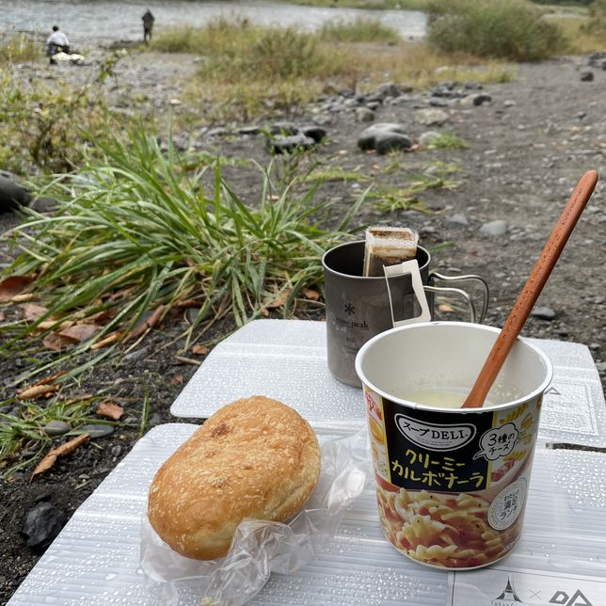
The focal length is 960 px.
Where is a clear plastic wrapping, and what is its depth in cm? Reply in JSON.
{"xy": [258, 540], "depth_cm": 45.5}
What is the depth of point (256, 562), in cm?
44.7
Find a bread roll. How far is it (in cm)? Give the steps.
Pixel: (233, 477)
Edges: (158, 533), (307, 423)
Size in pixels = √((307 - 158)² + (533 - 423)²) = 185 px
Actual size ≈ 9.1 cm
Distance = focal length × actual size / size in pixels = 960 × 9.1 / 185 = 47.2 cm
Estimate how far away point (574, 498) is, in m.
0.512
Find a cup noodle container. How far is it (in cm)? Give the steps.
Pixel: (451, 445)
Edges: (441, 322), (460, 568)
Size in pixels = √((460 - 441)² + (568 - 322)²) = 247 px
Actual size ≈ 11.5 cm
Distance = focal length × actual size / size in pixels = 960 × 11.5 / 247 = 44.7 cm
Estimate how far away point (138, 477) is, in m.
0.531
